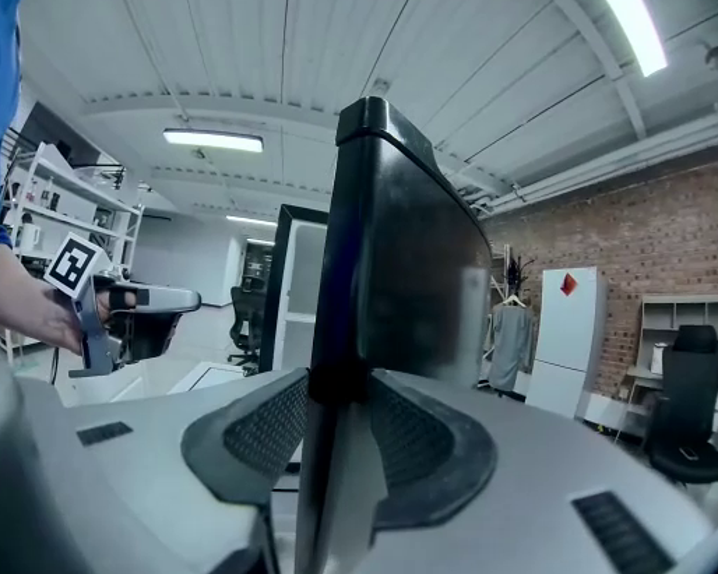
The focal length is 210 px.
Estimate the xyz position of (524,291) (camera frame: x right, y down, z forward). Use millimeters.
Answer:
(2029, 86, 2279)

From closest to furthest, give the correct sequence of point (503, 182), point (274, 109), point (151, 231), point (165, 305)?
1. point (165, 305)
2. point (274, 109)
3. point (503, 182)
4. point (151, 231)

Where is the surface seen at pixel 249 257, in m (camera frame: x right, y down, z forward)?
(-2.596, -0.670, 4.589)

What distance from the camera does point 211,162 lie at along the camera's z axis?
227.9 cm

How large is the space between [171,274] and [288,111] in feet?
15.88

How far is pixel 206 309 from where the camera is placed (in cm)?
464.0

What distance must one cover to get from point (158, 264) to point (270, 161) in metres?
4.09

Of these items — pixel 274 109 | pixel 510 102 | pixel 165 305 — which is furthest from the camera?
pixel 274 109

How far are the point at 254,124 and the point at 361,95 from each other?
4.227 feet

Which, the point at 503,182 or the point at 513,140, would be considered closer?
the point at 513,140

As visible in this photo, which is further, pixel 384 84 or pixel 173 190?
pixel 173 190

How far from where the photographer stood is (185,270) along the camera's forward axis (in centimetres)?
415.8

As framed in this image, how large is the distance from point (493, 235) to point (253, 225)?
193.63 inches

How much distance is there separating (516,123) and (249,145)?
107.98 inches

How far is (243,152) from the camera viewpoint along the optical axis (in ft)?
7.89

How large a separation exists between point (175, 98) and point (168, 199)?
11.427 feet

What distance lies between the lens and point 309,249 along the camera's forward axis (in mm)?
349

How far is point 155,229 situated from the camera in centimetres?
377.1

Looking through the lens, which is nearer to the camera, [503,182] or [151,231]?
[503,182]

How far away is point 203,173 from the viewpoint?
9.729ft

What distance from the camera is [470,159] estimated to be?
2.22m

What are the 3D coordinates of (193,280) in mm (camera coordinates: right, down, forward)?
(-3982, -99, 4251)

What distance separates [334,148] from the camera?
2.34 m
